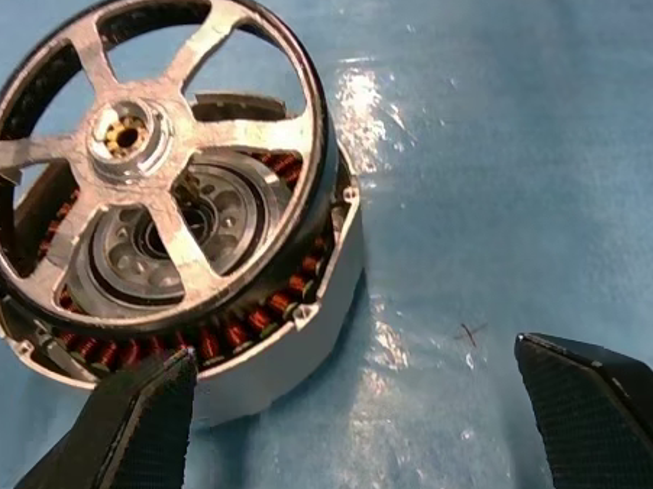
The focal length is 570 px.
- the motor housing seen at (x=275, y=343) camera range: 11.5 cm.
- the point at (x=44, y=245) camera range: 14.0 cm.
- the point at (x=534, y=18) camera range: 22.7 cm.
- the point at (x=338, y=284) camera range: 12.8 cm.
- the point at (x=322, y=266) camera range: 12.6 cm.
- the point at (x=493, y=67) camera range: 21.2 cm.
